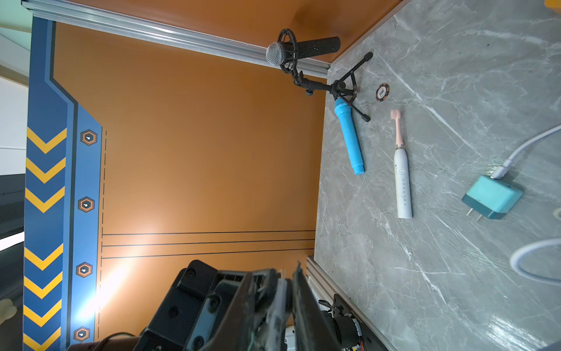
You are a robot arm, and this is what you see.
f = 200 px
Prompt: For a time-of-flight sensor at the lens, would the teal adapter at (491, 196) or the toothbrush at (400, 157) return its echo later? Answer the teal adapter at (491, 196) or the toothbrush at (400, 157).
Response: The toothbrush

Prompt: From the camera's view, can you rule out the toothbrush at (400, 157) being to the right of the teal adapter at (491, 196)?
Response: Yes

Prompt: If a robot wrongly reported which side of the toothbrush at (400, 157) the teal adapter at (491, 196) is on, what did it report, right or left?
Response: Left

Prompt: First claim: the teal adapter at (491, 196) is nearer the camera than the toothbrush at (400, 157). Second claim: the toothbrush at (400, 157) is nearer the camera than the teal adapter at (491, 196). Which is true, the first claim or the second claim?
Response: The first claim

